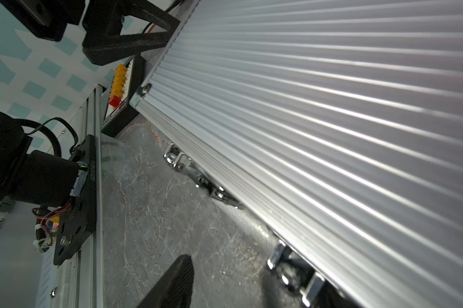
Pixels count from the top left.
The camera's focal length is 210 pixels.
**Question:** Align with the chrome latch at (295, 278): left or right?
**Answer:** Right

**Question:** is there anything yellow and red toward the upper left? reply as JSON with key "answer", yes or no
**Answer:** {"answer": "yes"}

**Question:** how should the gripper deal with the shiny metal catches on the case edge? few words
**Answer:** hook gently, don't force them

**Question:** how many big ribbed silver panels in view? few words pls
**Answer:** just one

